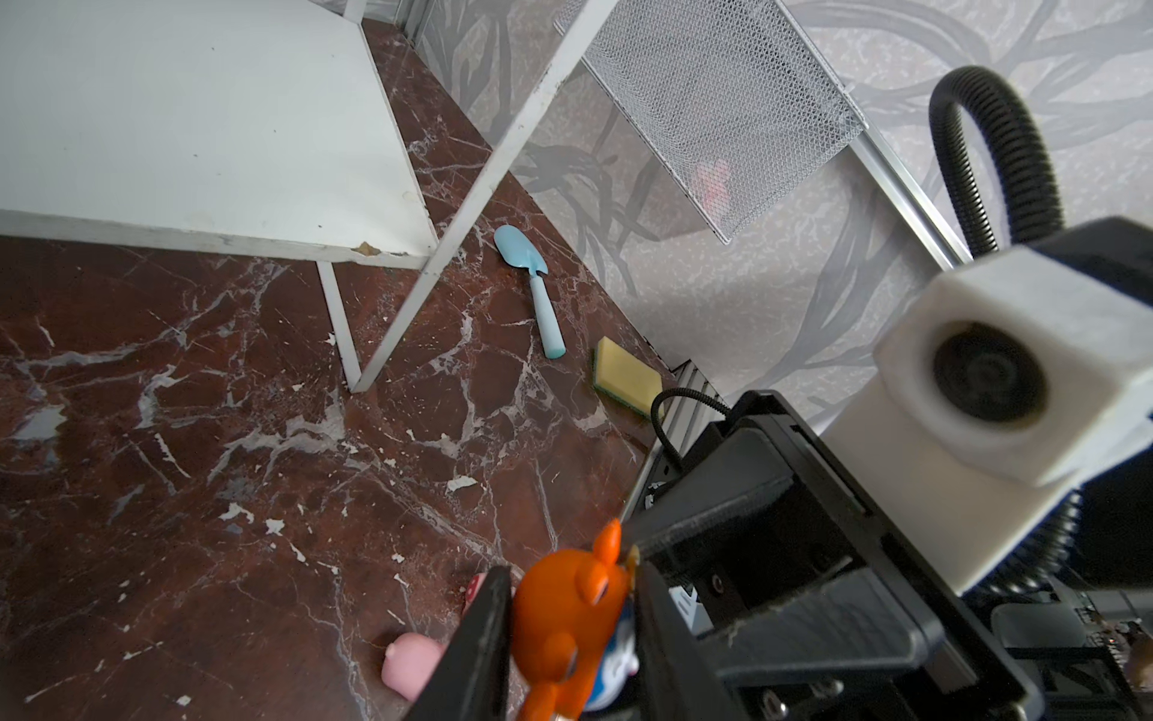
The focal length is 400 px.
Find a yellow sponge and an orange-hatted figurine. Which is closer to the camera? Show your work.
Yellow sponge: pixel (623, 374), depth ≈ 55.1 cm
Orange-hatted figurine: pixel (562, 623), depth ≈ 7.8 cm
Depths: 7.8 < 55.1
Closer to the camera: orange-hatted figurine
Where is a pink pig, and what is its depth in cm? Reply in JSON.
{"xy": [412, 661], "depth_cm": 25.4}
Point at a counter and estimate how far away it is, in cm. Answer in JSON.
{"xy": [187, 437], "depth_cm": 25.5}
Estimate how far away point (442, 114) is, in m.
0.605
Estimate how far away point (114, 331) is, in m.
0.256
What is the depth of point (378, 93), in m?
0.270
